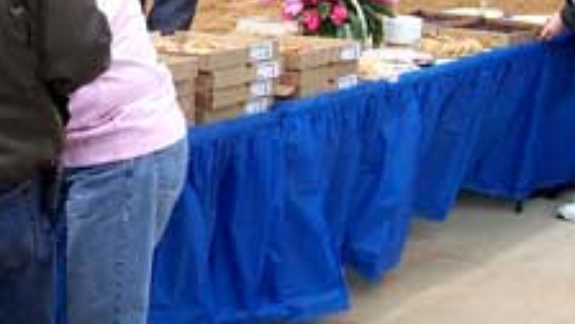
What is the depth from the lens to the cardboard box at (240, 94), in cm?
581.1
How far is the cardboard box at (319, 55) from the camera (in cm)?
630.5
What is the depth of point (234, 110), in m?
5.86
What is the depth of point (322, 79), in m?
6.26
